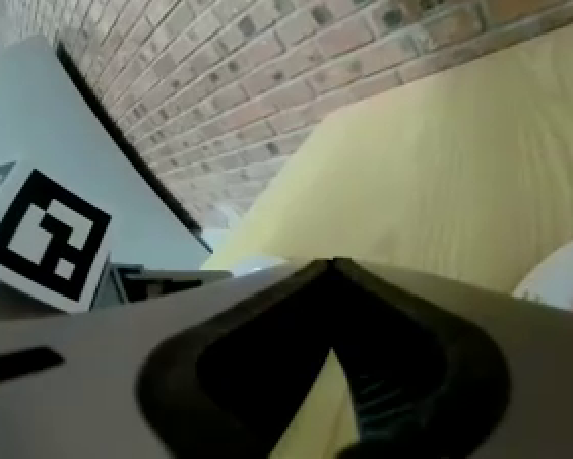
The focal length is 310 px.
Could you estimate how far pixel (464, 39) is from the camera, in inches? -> 14.2
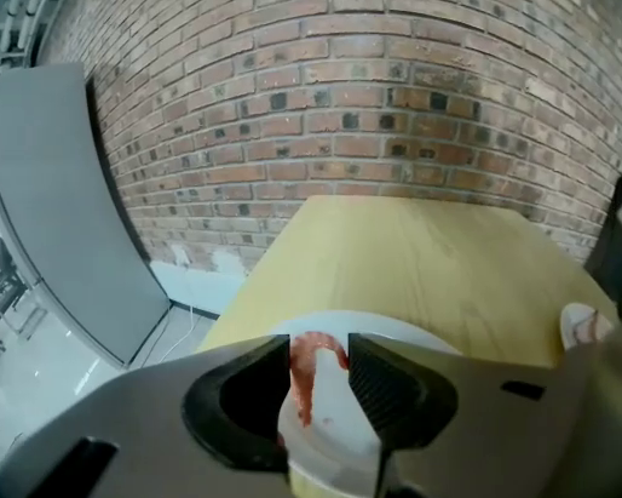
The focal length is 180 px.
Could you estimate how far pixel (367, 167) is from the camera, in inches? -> 16.6
